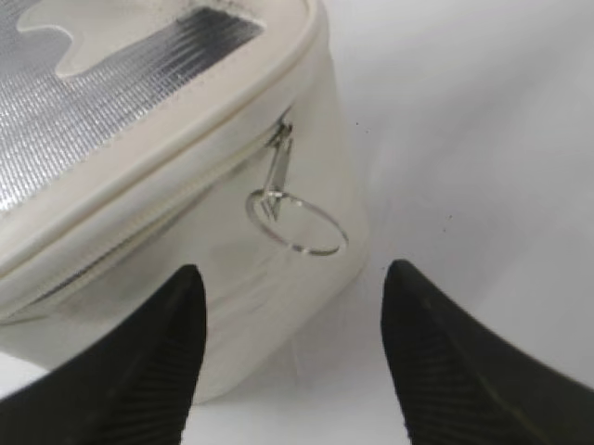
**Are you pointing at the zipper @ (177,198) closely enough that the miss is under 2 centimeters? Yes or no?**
no

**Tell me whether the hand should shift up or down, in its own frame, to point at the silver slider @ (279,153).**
up

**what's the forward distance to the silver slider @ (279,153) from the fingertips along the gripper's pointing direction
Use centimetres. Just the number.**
3.2

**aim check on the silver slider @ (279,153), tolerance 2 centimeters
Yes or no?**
no

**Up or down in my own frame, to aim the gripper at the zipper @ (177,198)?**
up

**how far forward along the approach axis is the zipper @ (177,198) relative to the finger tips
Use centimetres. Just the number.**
0.6

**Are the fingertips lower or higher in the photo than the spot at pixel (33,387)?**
higher

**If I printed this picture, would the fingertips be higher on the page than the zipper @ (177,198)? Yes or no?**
no

